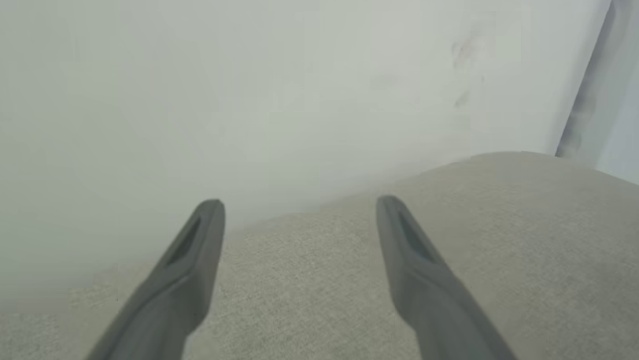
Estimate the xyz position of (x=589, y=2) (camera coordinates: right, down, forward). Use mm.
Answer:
(565, -371, 792)

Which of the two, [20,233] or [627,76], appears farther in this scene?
[627,76]

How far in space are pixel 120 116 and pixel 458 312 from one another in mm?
380

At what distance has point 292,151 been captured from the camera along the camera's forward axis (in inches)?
20.05

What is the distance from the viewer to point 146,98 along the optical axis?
0.38 metres

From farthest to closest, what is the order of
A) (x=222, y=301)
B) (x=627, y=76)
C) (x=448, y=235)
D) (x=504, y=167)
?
(x=627, y=76)
(x=504, y=167)
(x=448, y=235)
(x=222, y=301)

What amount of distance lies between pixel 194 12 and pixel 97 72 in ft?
0.35

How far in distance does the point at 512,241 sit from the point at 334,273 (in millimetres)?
153

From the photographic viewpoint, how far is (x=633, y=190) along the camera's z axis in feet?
1.41

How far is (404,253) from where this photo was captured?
86 mm

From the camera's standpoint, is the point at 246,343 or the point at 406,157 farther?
the point at 406,157

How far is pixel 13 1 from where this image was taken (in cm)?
29.4

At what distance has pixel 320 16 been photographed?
18.21 inches

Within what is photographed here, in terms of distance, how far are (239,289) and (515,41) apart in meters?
0.69

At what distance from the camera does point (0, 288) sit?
0.36m

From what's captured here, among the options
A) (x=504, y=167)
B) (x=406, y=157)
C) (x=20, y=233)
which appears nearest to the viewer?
(x=20, y=233)

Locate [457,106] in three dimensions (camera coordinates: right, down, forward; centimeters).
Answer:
(24.3, -12.9, 68.3)

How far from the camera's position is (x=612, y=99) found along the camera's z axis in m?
0.82

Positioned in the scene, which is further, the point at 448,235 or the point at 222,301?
the point at 448,235

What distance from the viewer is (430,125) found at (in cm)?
66.2

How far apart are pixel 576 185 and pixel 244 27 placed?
15.91 inches

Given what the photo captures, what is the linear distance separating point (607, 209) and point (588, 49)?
0.66 metres

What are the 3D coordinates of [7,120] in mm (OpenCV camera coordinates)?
(-265, -51, 319)
